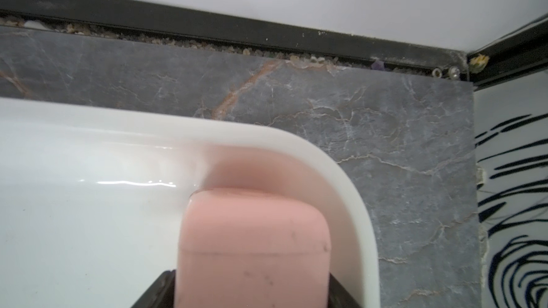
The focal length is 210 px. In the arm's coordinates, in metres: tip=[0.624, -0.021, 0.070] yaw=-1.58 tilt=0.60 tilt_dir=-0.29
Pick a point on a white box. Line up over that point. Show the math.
White box: at (360, 235)
Spot straight below the gripper: (247, 280)
Offset right in the image ~ 0.040 m
Offset up in the image ~ 0.022 m
Image right, in the arm's axes = (cos(yaw), sin(yaw)) = (cos(-1.58), sin(-1.58)) = (-0.009, -1.000)
Image up, in the arm's axes = (-sin(yaw), cos(yaw)) = (1.000, -0.009)
Move = offset right * image right + offset up * image up = 0.040 * (-0.009, -1.000) + 0.022 * (1.000, -0.009) = (0.022, -0.040) m
Target = tip + move = (0.624, -0.021) + (0.022, -0.040) = (0.646, -0.061) m
Distance to move = sqrt(0.022**2 + (-0.040)**2) = 0.046 m
Already lined up (within 0.02 m)? 0.046 >= 0.02, so no
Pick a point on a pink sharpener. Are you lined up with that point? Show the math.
Pink sharpener: at (254, 261)
Spot straight below the gripper: (247, 280)
Offset right in the image ~ -0.004 m
Offset up in the image ~ 0.019 m
Image right, in the arm's axes = (cos(yaw), sin(yaw)) = (cos(-1.58), sin(-1.58)) = (-0.009, -1.000)
Image up, in the arm's axes = (-sin(yaw), cos(yaw)) = (1.000, -0.009)
Move = offset right * image right + offset up * image up = -0.004 * (-0.009, -1.000) + 0.019 * (1.000, -0.009) = (0.019, 0.004) m
Target = tip + move = (0.624, -0.021) + (0.019, 0.004) = (0.643, -0.017) m
Distance to move = sqrt(0.019**2 + 0.004**2) = 0.019 m
Lined up (within 0.02 m)? 0.019 < 0.02, so yes
